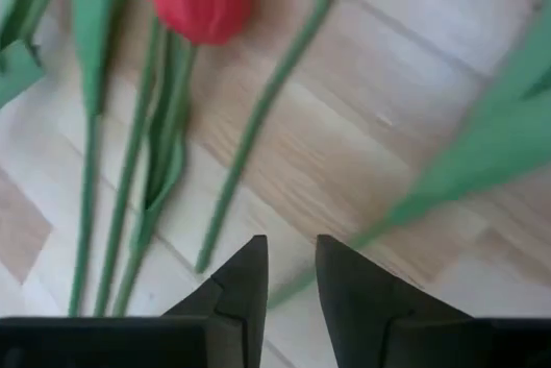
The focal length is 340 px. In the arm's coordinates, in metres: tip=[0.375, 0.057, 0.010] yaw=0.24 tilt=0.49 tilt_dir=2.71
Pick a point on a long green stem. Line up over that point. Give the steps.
Long green stem: pixel (303, 40)
Going straight down, the gripper lands at: (308, 235)
Error right in the picture ≈ -0.002 m
Error up in the picture ≈ 0.072 m
Picture right, in the arm's axes = (cos(yaw), sin(yaw)) = (cos(0.24), sin(0.24)) = (0.971, 0.238)
Picture up, in the arm's axes = (-sin(yaw), cos(yaw)) = (-0.238, 0.971)
Move = error right * picture right + error up * picture up = -0.002 * (0.971, 0.238) + 0.072 * (-0.238, 0.971) = (-0.019, 0.069) m
New position = tip + move = (0.375, 0.057) + (-0.019, 0.069) = (0.356, 0.126) m
Distance to move = sqrt((-0.019)^2 + 0.069^2) = 0.072 m
Lined up to begin with (within 0.02 m)? 0.072 >= 0.02, so no
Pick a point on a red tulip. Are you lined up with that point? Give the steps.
Red tulip: pixel (208, 21)
Going straight down, the gripper lands at: (308, 235)
Error right in the picture ≈ -0.028 m
Error up in the picture ≈ 0.074 m
Picture right, in the arm's axes = (cos(yaw), sin(yaw)) = (cos(0.24), sin(0.24)) = (0.971, 0.238)
Picture up, in the arm's axes = (-sin(yaw), cos(yaw)) = (-0.238, 0.971)
Move = error right * picture right + error up * picture up = -0.028 * (0.971, 0.238) + 0.074 * (-0.238, 0.971) = (-0.045, 0.065) m
New position = tip + move = (0.375, 0.057) + (-0.045, 0.065) = (0.330, 0.122) m
Distance to move = sqrt((-0.045)^2 + 0.065^2) = 0.079 m
Lined up (within 0.02 m)? 0.079 >= 0.02, so no
